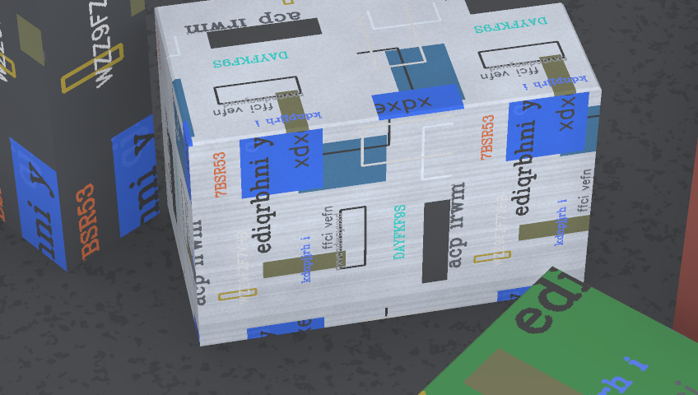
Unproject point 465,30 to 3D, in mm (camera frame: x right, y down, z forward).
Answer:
(34, -48, 697)

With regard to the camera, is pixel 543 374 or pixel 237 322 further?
pixel 237 322

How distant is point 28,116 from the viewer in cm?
70.5

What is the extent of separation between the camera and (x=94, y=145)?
716 millimetres

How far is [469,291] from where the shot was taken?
0.72 meters

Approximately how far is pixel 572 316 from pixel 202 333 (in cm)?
12.1

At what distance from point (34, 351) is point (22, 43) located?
94mm

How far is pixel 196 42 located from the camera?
0.69 meters

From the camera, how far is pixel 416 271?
71.2 cm

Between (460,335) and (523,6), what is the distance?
0.326ft

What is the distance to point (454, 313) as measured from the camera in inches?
28.56

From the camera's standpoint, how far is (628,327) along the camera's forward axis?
0.64 m

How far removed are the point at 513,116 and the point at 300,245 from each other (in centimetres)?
7.2

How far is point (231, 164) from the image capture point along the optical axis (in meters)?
0.67

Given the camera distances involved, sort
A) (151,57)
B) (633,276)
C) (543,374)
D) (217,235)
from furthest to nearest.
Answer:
(151,57), (633,276), (217,235), (543,374)

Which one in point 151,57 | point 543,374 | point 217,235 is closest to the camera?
point 543,374

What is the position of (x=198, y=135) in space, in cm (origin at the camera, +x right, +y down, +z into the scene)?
(-4.1, -1.7, 66.3)

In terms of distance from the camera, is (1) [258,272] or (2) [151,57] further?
(2) [151,57]

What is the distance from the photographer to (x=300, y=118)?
66.8 centimetres

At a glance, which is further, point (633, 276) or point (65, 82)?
point (633, 276)

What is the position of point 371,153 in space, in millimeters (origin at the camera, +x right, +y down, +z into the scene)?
(6, -12, 677)

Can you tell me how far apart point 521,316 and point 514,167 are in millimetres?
60
